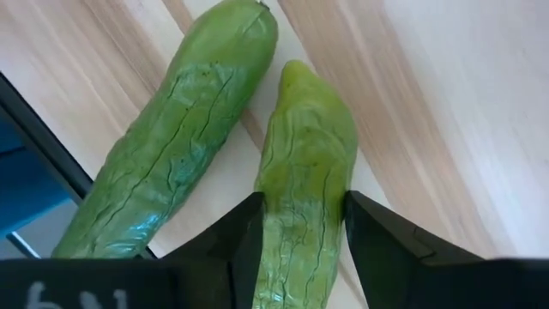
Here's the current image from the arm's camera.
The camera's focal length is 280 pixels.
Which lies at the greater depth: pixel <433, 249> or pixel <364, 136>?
pixel <364, 136>

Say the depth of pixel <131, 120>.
143 mm

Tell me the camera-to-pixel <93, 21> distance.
128 mm

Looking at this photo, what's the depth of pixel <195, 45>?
92 mm

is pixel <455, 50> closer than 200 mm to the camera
yes

